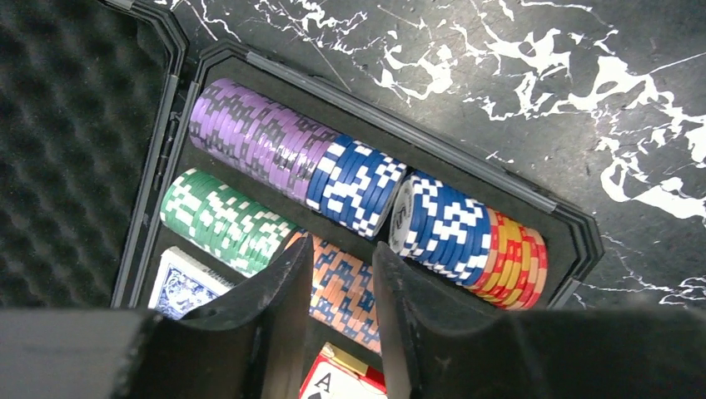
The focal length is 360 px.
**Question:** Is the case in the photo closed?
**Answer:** No, it's open.

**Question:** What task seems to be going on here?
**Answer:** The gripper seems to be putting poker chips into a case or taking them out.

**Question:** camera to the red ace deck at (341, 378) distance pls
Answer in centimetres. No need to be exact. Spell it out.
**Answer:** Nineteen centimetres

**Question:** How far away does the spot at (341, 287) sit from the point where this was shot? Answer in centimetres. No need to be exact. Spell it out.
**Answer:** Seventeen centimetres

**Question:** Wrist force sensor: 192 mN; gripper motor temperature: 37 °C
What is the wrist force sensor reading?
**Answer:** 192 mN

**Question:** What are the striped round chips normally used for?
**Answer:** Betting in games like poker

